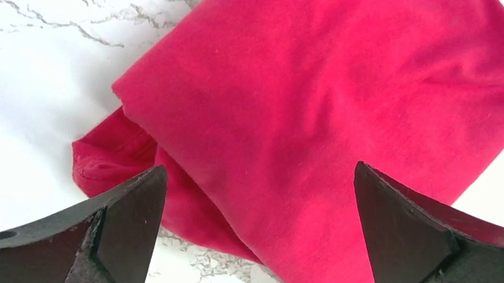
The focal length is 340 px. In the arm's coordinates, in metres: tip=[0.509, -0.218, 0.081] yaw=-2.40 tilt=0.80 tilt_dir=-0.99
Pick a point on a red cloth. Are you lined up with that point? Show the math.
Red cloth: pixel (344, 44)
Spot straight below the gripper: (252, 163)
Error right in the picture ≈ 0.047 m
Error up in the picture ≈ 0.060 m
Picture right, in the arm's axes = (cos(yaw), sin(yaw)) = (cos(-2.40), sin(-2.40)) = (-0.737, -0.675)
Picture up, in the arm's axes = (-sin(yaw), cos(yaw)) = (0.675, -0.737)
Move = error right × picture right + error up × picture up = 0.047 × (-0.737, -0.675) + 0.060 × (0.675, -0.737) = (0.006, -0.076) m
Goal = tip + move = (0.509, -0.218) + (0.006, -0.076) = (0.515, -0.294) m
Length of the move = √(0.006² + (-0.076)²) = 0.076 m
Lined up (within 0.02 m)? 0.076 ≥ 0.02, so no
